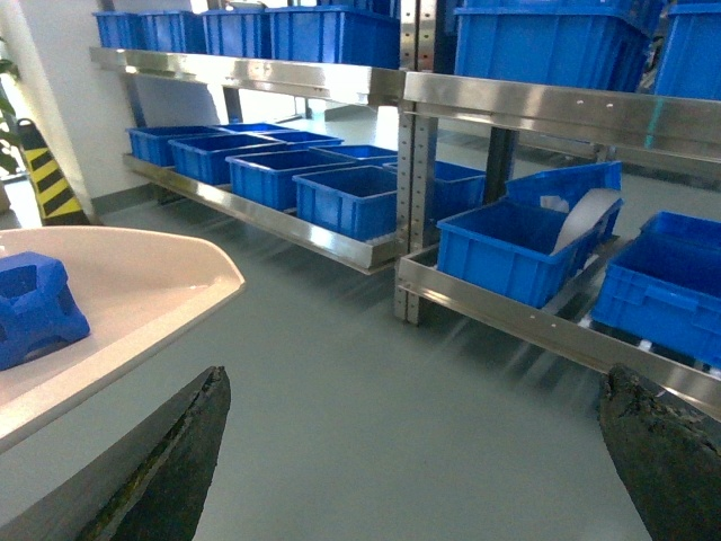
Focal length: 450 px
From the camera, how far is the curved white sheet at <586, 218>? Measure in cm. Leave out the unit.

144.7

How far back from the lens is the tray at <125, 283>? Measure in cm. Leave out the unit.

31.0

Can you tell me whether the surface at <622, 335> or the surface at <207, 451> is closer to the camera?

surface at <207, 451>

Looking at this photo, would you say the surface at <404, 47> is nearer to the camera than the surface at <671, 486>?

nope

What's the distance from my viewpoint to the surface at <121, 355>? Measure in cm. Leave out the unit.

23.4

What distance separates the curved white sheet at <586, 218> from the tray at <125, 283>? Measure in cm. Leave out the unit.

145.0

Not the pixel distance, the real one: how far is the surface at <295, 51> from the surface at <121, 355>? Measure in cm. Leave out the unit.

139.9

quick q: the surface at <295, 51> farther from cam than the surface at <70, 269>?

yep

